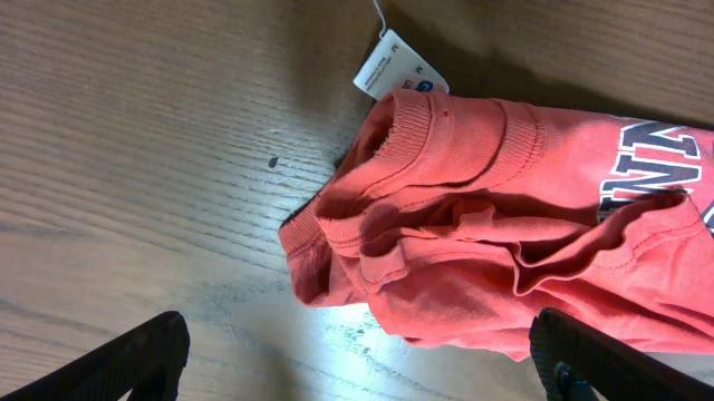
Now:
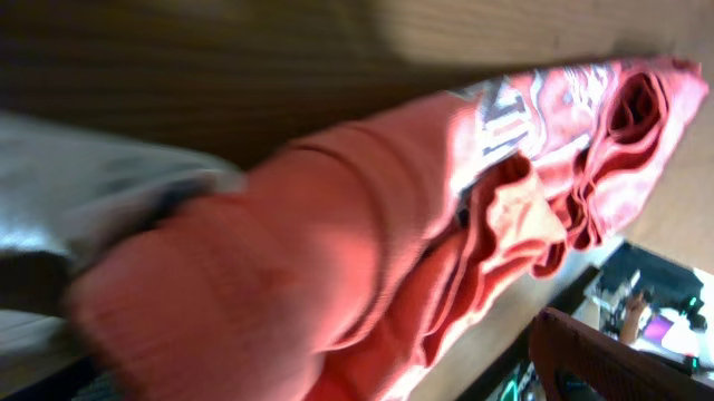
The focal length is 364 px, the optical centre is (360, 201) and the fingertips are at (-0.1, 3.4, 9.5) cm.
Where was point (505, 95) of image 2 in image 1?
[670, 132]
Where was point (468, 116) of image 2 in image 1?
[611, 127]
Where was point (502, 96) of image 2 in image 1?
[664, 131]
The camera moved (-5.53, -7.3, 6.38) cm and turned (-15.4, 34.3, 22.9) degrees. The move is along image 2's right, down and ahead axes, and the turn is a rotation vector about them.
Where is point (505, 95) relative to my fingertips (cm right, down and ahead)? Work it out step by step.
Same point in image 1: (670, 132)
Lens distortion: small
Without the rotation = (670, 132) rotated by (15.4, -34.3, -22.9) degrees = (358, -12)
Disparity in x = 358 - 505 = -147 px
Pixels from centre = 358 - 360 = -2 px
Depth = (focal length * move right - pixels from centre * move ahead) / disparity = (364 * (-5.53) - (-2) * 6.38) / (-147) = (-2012.92 - (-12.76)) / (-147) = -2000.16 / (-147) = 13.6 cm
Right of the camera = (x - centre x) * depth / focal length = (505 - 360) * 13.6 / 364 = 5.4 cm
Down from the camera = (y - centre y) * depth / focal length = (95 - 201) * 13.6 / 364 = -4.0 cm
From the fingertips = (right, down, depth) - fingertips = (5.4, -4.0, 13.6) - (-0.1, 3.4, 9.5) = (5.5, -7.4, 4.1) cm
If I closed now, would that point be between the fingertips? no
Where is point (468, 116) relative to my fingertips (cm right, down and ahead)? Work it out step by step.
Same point in image 1: (611, 127)
Lens distortion: small
Without the rotation = (611, 127) rotated by (15.4, -34.3, -22.9) degrees = (315, -9)
Disparity in x = 315 - 468 = -153 px
Pixels from centre = 315 - 360 = -45 px
Depth = (focal length * move right - pixels from centre * move ahead) / disparity = (364 * (-5.53) - (-45) * 6.38) / (-153) = (-2012.92 - (-287.1)) / (-153) = -1725.82 / (-153) = 11.3 cm
Right of the camera = (x - centre x) * depth / focal length = (468 - 360) * 11.3 / 364 = 3.4 cm
Down from the camera = (y - centre y) * depth / focal length = (116 - 201) * 11.3 / 364 = -2.6 cm
From the fingertips = (right, down, depth) - fingertips = (3.4, -2.6, 11.3) - (-0.1, 3.4, 9.5) = (3.5, -6.0, 1.8) cm
If I closed now, would that point be between the fingertips? no
